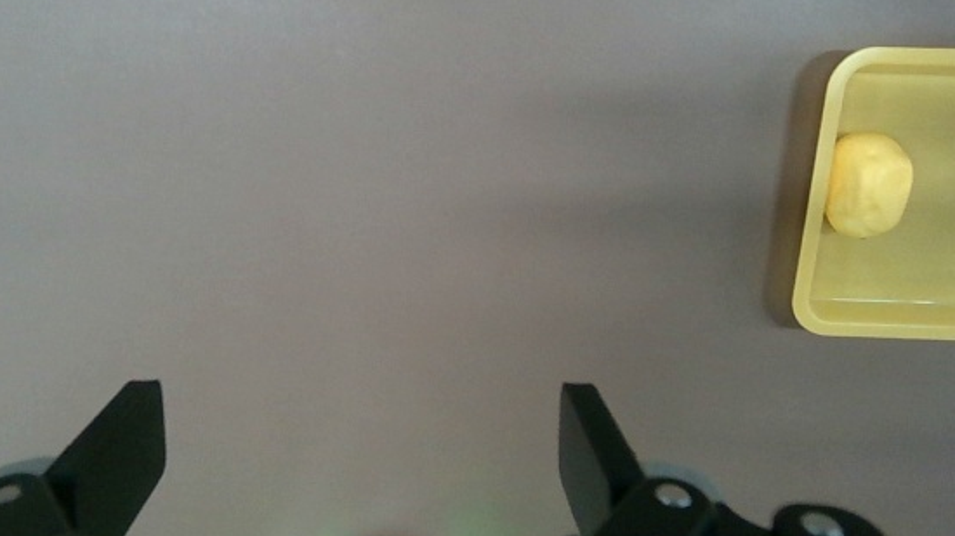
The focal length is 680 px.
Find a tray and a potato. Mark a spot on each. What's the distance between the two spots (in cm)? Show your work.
Tray: pixel (888, 314), depth ≈ 61.6 cm
Potato: pixel (869, 184), depth ≈ 56.2 cm
Gap across the image ≈ 13.3 cm
Depth gap = 61.6 - 56.2 = 5.4 cm
Total distance = √(gap across the image² + depth gap²) = √(13.3² + 5.4²) = 14.4 cm
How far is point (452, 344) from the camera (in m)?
0.65
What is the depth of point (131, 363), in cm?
67.1
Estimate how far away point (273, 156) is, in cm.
62.0
